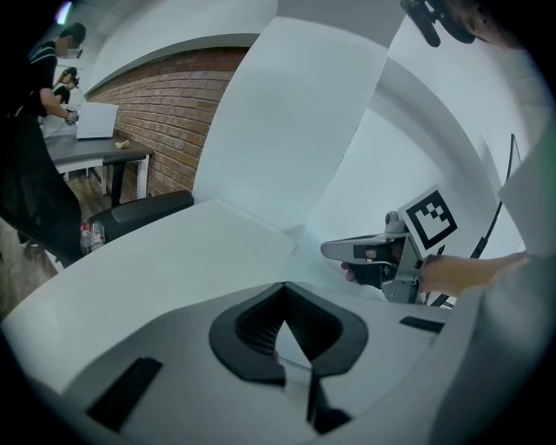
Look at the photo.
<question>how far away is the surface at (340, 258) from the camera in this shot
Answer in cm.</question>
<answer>Roughly 18.9 centimetres.</answer>
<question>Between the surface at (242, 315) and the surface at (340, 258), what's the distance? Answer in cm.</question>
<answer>Close to 17.1 centimetres.</answer>
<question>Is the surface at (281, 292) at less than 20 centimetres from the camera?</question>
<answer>Yes.</answer>
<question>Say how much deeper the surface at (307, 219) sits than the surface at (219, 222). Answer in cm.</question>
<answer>It's 7.4 centimetres farther away.</answer>
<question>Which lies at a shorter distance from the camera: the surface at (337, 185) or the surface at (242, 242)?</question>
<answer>The surface at (242, 242) is closer to the camera.</answer>
